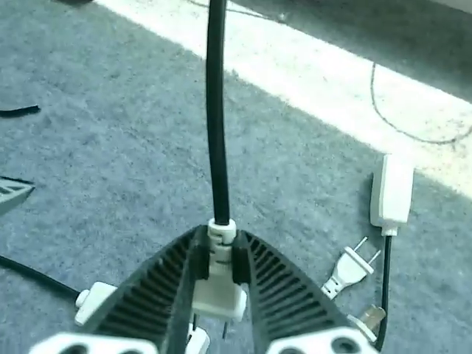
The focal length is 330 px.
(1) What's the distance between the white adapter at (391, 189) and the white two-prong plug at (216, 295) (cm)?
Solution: 15.5 centimeters.
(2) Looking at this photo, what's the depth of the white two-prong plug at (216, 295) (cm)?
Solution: 12.7 centimeters.
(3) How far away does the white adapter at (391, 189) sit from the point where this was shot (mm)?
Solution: 229 millimeters.
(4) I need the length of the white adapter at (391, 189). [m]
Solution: 0.057 meters.
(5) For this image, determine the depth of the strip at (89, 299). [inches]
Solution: 8.1 inches.
